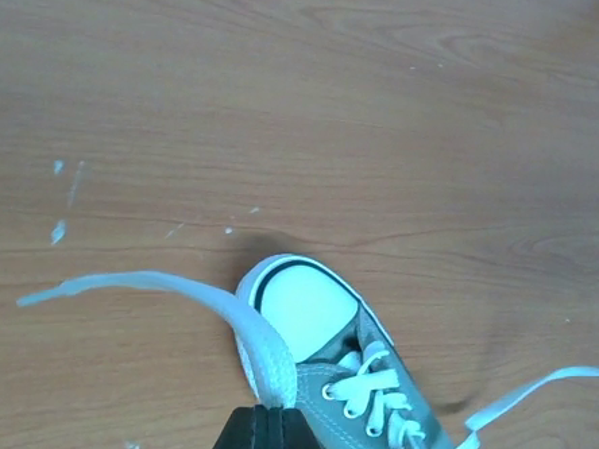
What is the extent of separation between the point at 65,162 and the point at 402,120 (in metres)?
0.26

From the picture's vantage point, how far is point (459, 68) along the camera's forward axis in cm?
49.5

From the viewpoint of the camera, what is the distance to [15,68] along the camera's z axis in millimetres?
295

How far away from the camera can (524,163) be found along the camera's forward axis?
50.0 cm

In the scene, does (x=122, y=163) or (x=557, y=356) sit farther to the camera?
(x=557, y=356)

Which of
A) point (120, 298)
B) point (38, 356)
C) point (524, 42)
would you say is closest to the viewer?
point (38, 356)

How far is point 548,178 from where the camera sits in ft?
1.68

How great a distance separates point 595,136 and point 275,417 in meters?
0.59

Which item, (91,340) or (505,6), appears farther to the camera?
(505,6)

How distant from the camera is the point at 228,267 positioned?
0.32 meters

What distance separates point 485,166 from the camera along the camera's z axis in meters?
0.47

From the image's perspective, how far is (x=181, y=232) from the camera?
315 mm

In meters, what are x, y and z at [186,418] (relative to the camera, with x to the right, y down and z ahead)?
(-0.062, 0.108, 0.284)

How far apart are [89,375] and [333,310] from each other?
0.14 m

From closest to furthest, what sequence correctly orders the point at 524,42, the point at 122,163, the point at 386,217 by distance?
the point at 122,163 < the point at 386,217 < the point at 524,42

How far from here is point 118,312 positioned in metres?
0.28

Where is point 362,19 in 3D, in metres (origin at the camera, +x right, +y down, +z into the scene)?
(0.051, -0.170, 0.450)

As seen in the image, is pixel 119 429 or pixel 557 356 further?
pixel 557 356

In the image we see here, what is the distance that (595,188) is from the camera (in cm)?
54.6

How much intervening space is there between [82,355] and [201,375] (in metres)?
0.07

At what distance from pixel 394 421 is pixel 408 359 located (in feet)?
0.29

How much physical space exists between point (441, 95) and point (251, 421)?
433mm

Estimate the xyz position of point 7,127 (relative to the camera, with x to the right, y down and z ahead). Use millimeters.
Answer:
(-161, -54, 282)
